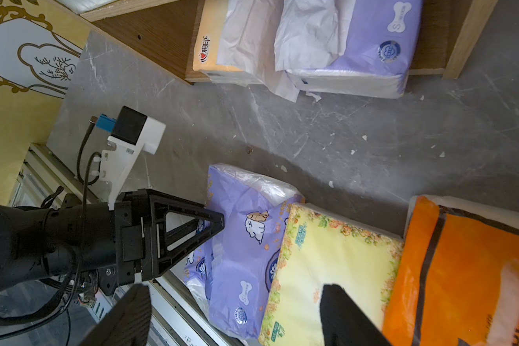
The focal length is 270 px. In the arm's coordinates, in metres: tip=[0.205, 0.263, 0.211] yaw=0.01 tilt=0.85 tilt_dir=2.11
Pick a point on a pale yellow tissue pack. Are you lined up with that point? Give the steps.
Pale yellow tissue pack: pixel (334, 249)
Going straight down, the gripper lands at: (323, 252)
Error right in the picture ≈ 0.009 m
Error up in the picture ≈ 0.003 m
Picture right, in the arm's axes = (cos(yaw), sin(yaw)) = (cos(0.01), sin(0.01)) = (1.000, 0.010)
Picture up, in the arm's axes = (-sin(yaw), cos(yaw)) = (-0.010, 1.000)
Move = error right × picture right + error up × picture up = 0.009 × (1.000, 0.010) + 0.003 × (-0.010, 1.000) = (0.009, 0.003) m
Target = tip + move = (0.205, 0.263) + (0.009, 0.003) = (0.214, 0.266) m
Distance to move = √(0.009² + 0.003²) = 0.009 m
Lined up (within 0.02 m)? 0.009 < 0.02, so yes
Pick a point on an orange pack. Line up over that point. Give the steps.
Orange pack: pixel (494, 310)
Going straight down, the gripper lands at: (323, 252)
Error right in the picture ≈ 0.097 m
Error up in the picture ≈ -0.021 m
Picture right, in the arm's axes = (cos(yaw), sin(yaw)) = (cos(0.01), sin(0.01)) = (1.000, 0.010)
Picture up, in the arm's axes = (-sin(yaw), cos(yaw)) = (-0.010, 1.000)
Move = error right × picture right + error up × picture up = 0.097 × (1.000, 0.010) + (-0.021) × (-0.010, 1.000) = (0.097, -0.020) m
Target = tip + move = (0.205, 0.263) + (0.097, -0.020) = (0.302, 0.243) m
Distance to move = √(0.097² + (-0.020)²) = 0.099 m
Lined up before the move (within 0.02 m)? 0.099 ≥ 0.02, so no
